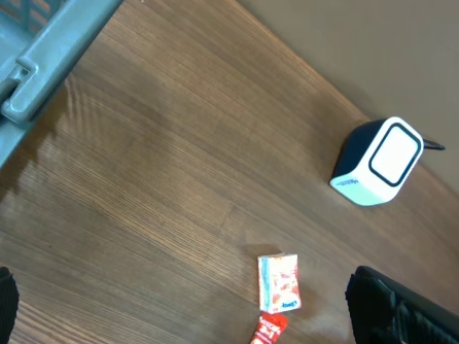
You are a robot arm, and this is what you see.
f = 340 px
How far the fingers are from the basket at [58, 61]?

Around 6 in, I'd say.

